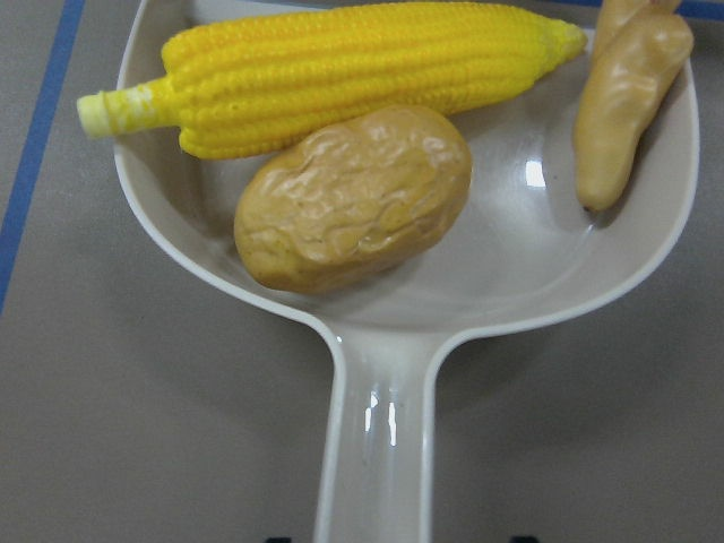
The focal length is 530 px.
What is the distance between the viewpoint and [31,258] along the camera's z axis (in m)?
0.231

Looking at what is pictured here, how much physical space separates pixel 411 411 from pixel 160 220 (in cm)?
10.8

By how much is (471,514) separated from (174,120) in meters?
0.185

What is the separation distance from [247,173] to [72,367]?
0.111m

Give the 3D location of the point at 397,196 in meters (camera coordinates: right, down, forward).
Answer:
(0.012, -0.027, 0.180)

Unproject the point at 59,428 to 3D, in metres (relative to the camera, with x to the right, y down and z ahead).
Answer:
(-0.124, 0.063, 0.215)

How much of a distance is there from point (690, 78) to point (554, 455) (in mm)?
158

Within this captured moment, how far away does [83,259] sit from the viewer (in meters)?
0.231

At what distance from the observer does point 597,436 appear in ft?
0.703

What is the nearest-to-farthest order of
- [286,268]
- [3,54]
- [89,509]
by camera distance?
[286,268] → [89,509] → [3,54]

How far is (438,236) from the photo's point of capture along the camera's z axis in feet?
0.647

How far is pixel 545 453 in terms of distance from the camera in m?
0.213

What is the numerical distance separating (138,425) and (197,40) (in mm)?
150

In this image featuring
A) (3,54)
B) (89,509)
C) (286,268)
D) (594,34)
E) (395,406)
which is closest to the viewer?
(395,406)

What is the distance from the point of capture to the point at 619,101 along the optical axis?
0.683ft

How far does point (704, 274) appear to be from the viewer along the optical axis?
230 mm

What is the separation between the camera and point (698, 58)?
254 mm

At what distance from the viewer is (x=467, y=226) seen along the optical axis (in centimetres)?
23.3

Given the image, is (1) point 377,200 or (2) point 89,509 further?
(2) point 89,509

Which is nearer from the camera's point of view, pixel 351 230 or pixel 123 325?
pixel 351 230

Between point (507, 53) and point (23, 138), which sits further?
point (23, 138)

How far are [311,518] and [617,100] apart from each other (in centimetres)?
20.5

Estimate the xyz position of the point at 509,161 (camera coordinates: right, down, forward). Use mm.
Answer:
(67, -52, 240)
